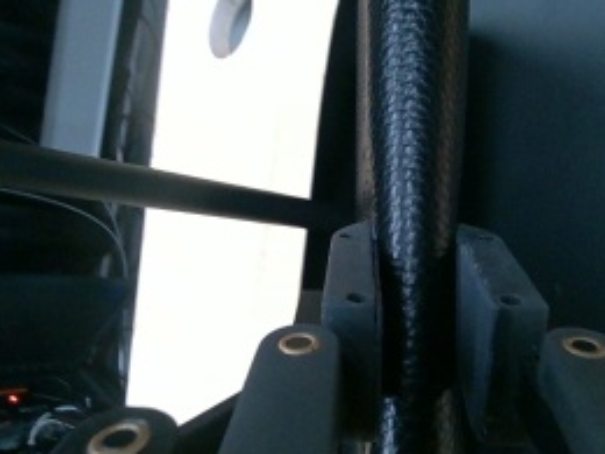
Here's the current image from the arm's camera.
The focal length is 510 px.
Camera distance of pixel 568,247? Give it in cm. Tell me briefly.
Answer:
Pixel 568,247 lies at roughly 16 cm from the camera.
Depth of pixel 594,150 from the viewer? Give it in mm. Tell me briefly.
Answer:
The camera is separated from pixel 594,150 by 158 mm.
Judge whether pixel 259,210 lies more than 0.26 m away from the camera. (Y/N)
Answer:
N
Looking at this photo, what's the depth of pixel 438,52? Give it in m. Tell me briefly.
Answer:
Looking through the camera, pixel 438,52 is about 0.10 m away.
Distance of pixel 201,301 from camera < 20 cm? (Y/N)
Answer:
N
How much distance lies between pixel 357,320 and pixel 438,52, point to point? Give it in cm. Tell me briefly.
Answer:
The distance from pixel 357,320 to pixel 438,52 is 5 cm.
